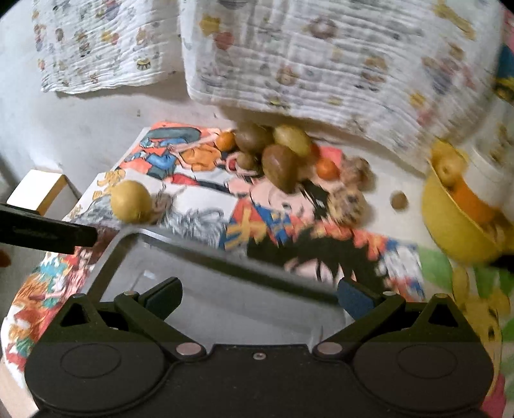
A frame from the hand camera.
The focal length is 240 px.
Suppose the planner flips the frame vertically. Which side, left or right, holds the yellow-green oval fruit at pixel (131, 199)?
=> Left
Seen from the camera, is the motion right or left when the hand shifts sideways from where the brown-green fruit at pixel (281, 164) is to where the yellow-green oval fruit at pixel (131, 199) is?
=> Left
